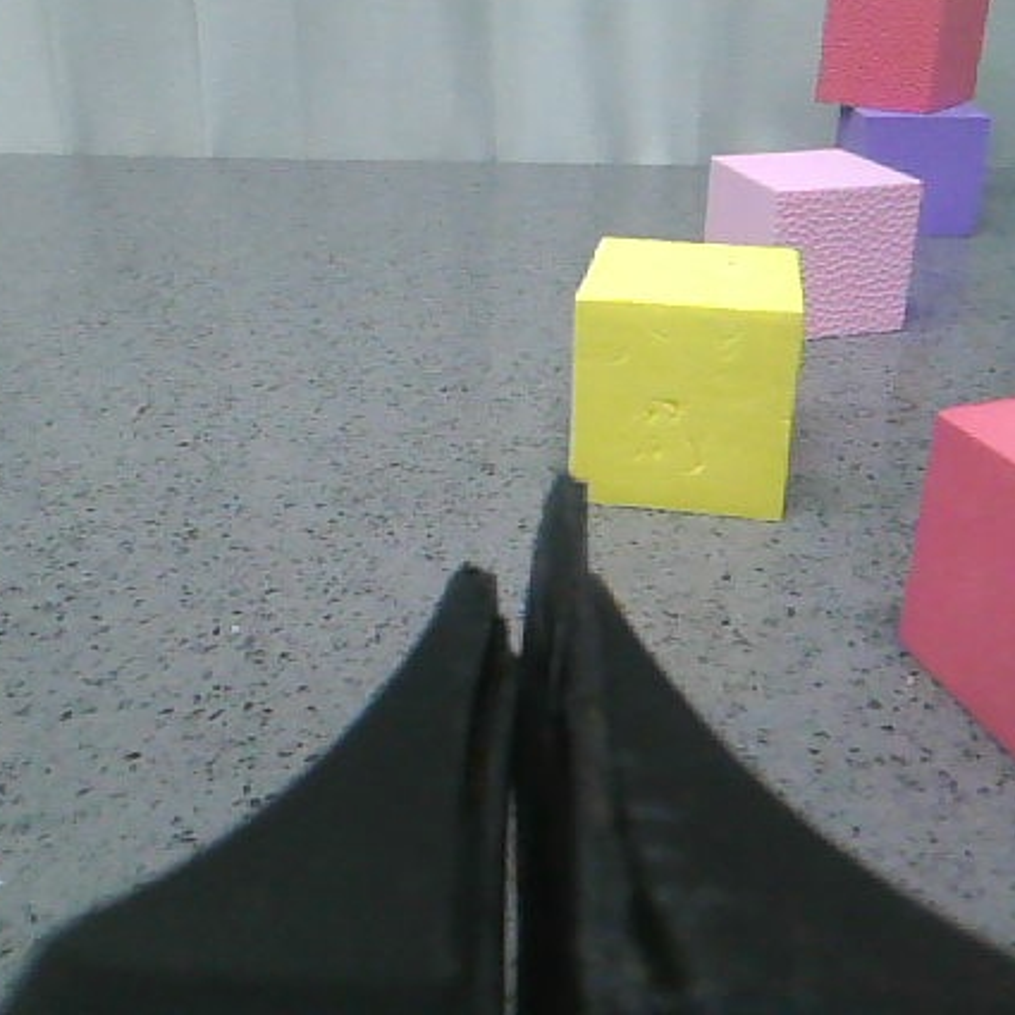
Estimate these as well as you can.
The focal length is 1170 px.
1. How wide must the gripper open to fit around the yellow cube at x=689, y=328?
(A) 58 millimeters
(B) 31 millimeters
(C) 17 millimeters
(A)
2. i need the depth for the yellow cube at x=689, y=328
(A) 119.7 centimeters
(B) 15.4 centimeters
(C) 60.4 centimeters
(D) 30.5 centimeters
(D)
